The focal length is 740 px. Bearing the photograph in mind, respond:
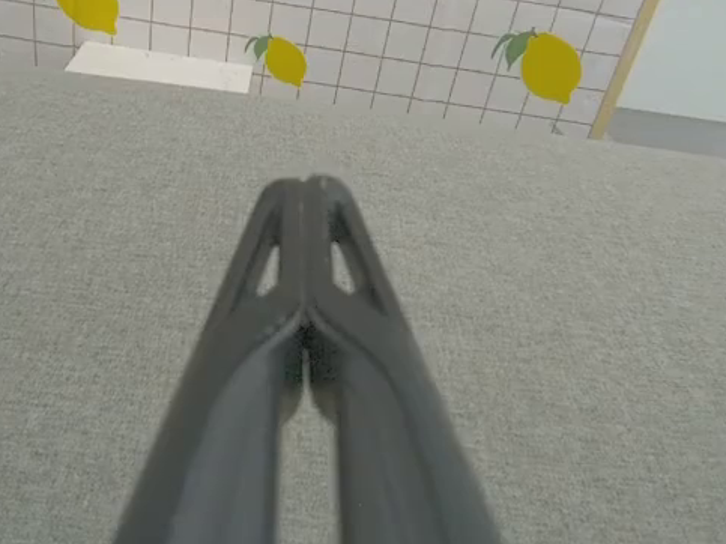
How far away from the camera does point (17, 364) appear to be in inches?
9.45

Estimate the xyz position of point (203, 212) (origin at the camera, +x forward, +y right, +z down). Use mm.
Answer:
(321, -70, -26)

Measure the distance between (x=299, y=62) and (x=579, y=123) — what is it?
1.237 feet

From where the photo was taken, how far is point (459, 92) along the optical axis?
972mm

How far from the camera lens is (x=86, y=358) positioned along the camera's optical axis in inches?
9.73

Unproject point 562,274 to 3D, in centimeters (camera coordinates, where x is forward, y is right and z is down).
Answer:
(33.4, 8.5, 0.0)

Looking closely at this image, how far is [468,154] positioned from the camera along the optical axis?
408 millimetres

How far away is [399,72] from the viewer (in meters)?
0.949

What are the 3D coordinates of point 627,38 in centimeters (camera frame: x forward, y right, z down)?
(93.3, 33.1, -29.3)

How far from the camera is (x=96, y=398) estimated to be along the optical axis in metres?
0.237

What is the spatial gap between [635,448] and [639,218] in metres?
0.155

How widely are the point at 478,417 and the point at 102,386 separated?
124 millimetres

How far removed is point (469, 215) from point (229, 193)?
113 millimetres

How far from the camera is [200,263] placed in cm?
29.5

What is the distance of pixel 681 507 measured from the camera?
0.830ft

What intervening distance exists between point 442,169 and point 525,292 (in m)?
0.098

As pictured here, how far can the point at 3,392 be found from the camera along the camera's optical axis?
0.760ft
